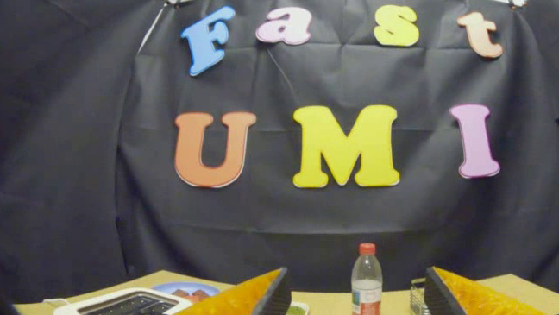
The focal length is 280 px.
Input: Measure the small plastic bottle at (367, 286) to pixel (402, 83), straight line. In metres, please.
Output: 0.814 m
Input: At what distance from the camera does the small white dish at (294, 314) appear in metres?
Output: 0.545 m
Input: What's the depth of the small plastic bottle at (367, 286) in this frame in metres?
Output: 0.462 m
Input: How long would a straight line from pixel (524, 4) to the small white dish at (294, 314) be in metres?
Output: 1.784 m
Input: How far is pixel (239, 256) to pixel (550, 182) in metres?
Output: 1.189 m
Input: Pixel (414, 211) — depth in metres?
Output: 0.815 m
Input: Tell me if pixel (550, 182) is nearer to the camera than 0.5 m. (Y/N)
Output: N
